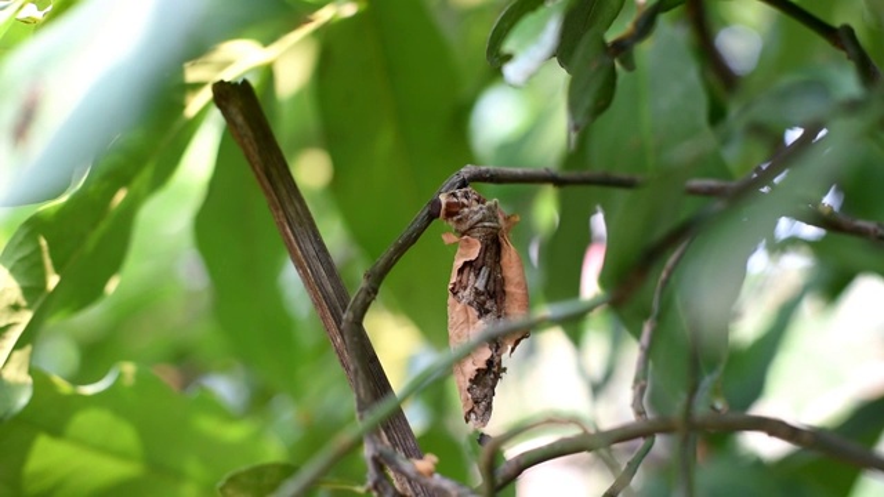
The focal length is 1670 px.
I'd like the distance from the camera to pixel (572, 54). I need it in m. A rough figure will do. 0.30 m
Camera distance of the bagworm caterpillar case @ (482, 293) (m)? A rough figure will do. 0.29 m
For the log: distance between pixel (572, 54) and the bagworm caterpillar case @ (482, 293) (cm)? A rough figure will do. 5 cm
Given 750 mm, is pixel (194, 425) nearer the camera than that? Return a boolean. True
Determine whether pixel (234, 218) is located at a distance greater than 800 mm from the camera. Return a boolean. False
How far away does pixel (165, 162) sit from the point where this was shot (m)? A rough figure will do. 0.36 m
